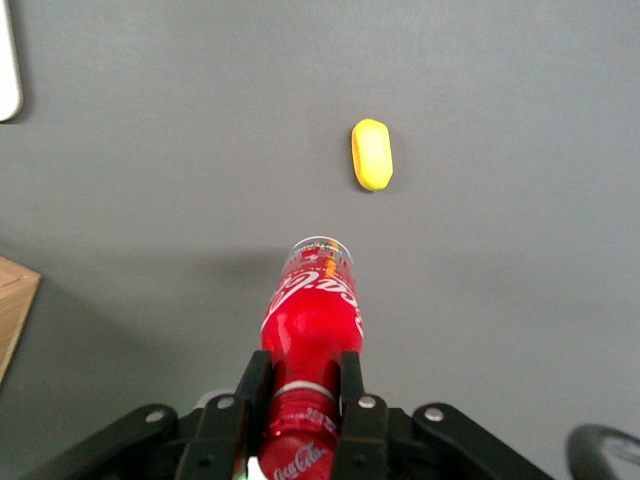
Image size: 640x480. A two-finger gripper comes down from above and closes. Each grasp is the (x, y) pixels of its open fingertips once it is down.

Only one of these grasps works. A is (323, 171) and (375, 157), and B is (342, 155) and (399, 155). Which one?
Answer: B

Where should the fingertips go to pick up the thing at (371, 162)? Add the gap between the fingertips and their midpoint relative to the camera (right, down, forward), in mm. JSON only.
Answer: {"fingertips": [[344, 159], [396, 150]], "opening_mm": 64, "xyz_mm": [55, -104, 469]}

